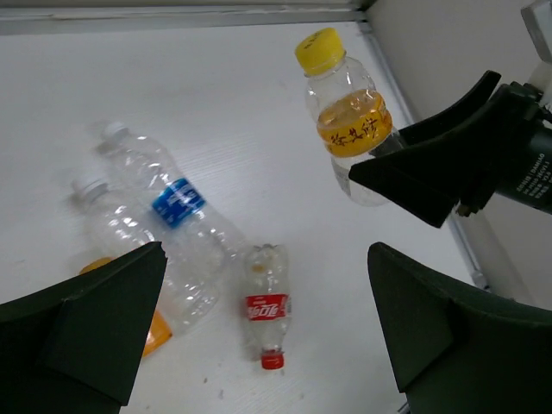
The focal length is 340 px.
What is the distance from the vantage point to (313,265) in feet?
1.740

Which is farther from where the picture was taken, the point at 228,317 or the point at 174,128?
the point at 174,128

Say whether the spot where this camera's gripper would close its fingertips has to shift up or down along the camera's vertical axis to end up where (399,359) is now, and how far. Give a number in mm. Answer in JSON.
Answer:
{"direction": "down", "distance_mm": 33}

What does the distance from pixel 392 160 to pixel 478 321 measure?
199mm

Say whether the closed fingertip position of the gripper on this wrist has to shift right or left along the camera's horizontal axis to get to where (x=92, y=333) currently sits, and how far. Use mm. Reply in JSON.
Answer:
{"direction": "left", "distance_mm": 46}

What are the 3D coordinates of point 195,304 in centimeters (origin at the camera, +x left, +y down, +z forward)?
(10.7, 12.0, 43.4)

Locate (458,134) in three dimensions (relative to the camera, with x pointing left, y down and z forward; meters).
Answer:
(-0.119, -0.051, 0.222)

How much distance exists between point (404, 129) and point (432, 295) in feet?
0.841

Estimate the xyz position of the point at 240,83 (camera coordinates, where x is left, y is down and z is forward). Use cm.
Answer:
(6.2, -21.0, 54.9)

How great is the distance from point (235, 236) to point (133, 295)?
1.192 ft

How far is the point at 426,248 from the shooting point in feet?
2.171

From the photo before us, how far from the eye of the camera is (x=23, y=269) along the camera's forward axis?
14.15 inches

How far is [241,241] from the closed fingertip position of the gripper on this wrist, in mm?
339

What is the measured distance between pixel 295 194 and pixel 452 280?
0.454 metres

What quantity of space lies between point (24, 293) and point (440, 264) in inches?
26.45

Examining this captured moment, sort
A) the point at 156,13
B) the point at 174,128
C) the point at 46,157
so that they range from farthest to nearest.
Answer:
1. the point at 156,13
2. the point at 174,128
3. the point at 46,157

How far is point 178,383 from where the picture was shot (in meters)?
0.403

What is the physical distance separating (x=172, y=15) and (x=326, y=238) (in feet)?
1.402

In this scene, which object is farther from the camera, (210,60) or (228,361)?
(210,60)

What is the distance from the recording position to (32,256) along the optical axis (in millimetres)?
366

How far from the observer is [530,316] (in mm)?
66

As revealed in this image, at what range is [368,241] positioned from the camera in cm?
59.5

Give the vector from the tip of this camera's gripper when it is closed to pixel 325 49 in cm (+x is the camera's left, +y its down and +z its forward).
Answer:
(-3.9, -13.0, 8.7)

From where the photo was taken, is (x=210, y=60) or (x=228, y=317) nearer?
(x=228, y=317)

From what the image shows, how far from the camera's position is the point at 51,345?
0.077 m

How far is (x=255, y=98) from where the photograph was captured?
55.6 centimetres

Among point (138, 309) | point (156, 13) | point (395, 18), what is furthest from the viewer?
point (395, 18)
